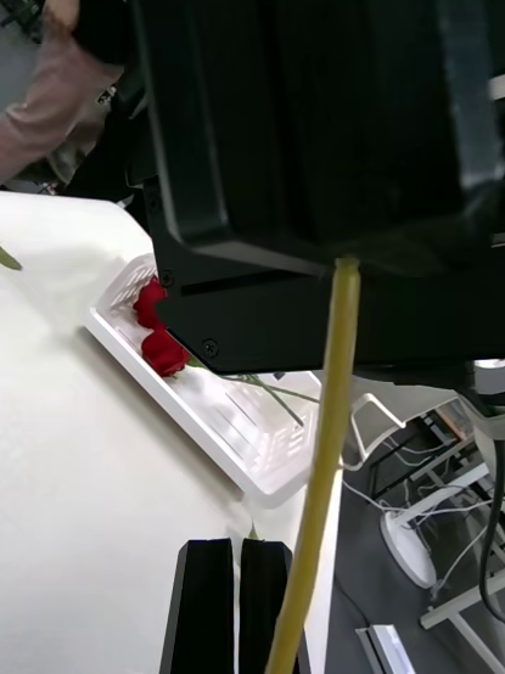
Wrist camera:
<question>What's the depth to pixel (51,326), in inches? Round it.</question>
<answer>22 in</answer>
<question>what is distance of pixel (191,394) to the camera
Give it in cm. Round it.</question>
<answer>69 cm</answer>
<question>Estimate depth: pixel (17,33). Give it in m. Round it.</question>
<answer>4.02 m</answer>
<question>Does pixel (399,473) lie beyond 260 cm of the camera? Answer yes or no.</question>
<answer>Yes</answer>
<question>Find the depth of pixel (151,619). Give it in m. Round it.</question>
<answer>0.40 m</answer>
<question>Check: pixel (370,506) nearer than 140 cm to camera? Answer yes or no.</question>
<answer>No</answer>
